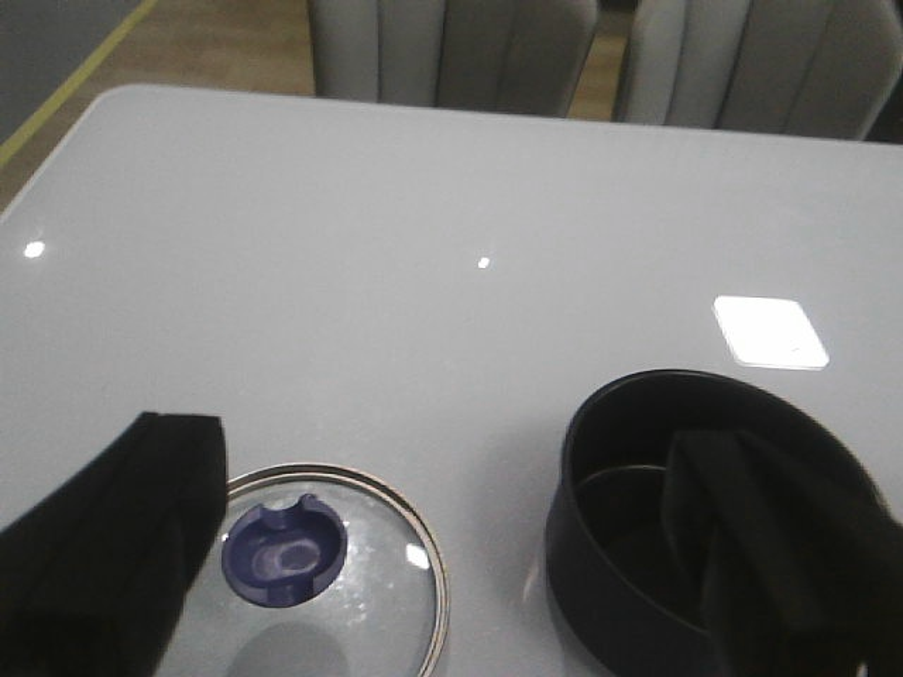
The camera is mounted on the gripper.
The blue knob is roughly 2.3 inches across.
